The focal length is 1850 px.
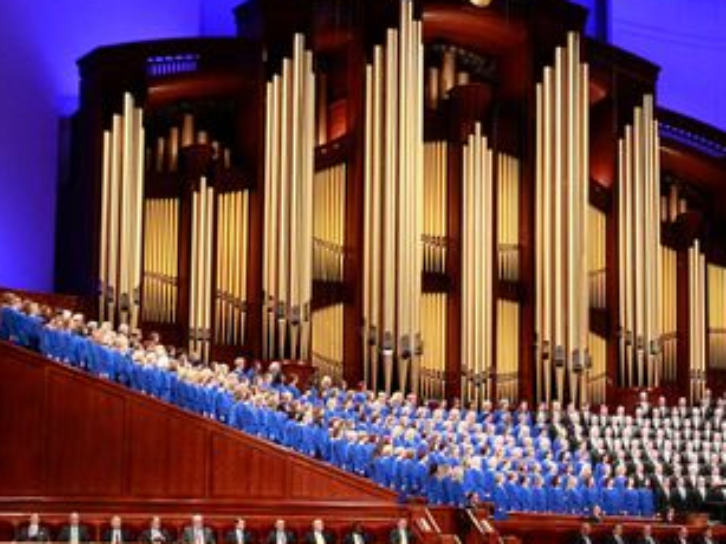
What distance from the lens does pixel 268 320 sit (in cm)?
1855

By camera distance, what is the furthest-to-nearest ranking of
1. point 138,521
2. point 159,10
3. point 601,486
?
1. point 159,10
2. point 601,486
3. point 138,521

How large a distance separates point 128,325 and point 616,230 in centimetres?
608

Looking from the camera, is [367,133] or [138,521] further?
[367,133]

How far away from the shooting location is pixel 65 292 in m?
18.7

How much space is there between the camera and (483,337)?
64.6ft

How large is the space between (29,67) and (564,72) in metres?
5.82

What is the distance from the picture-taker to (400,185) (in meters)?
19.5

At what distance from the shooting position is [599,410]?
1922 cm

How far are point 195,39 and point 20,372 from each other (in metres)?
5.55

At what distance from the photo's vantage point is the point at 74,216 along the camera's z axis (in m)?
18.8

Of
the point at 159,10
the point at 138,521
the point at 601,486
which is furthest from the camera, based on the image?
the point at 159,10

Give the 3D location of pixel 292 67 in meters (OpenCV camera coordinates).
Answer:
(-0.73, -2.10, 19.07)

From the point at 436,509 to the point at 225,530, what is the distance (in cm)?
179

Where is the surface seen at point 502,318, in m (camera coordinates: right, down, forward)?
(1.51, 0.50, 19.99)

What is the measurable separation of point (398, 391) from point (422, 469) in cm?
321

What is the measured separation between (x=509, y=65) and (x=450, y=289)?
9.29 ft

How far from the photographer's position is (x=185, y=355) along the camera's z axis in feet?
55.1

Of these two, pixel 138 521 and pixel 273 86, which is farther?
pixel 273 86

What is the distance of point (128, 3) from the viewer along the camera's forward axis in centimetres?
1991

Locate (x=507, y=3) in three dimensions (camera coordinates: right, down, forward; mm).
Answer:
(1585, -2950, 20270)

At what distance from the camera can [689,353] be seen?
2094cm

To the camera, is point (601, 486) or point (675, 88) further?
point (675, 88)
